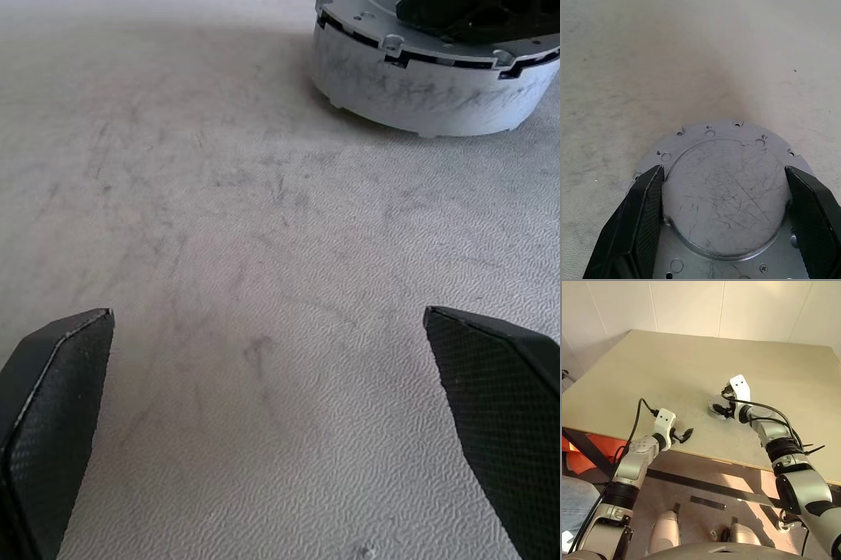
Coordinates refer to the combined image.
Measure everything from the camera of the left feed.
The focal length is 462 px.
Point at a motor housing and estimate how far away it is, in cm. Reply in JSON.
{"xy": [430, 100], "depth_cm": 15.6}
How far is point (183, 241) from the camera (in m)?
0.133
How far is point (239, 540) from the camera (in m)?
0.082
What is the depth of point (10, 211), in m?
0.139
